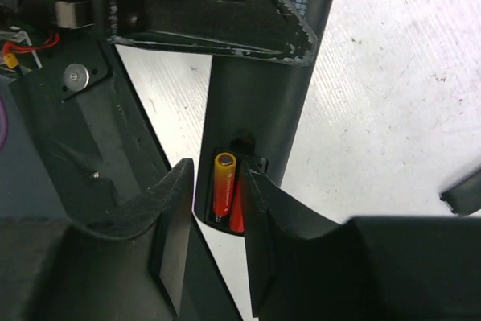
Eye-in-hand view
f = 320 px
[request] What left-right shift would put the TCP in line with the small red cylindrical battery at (x=226, y=160)? Report lengths in centimeters.
[reply] 0.5 cm right
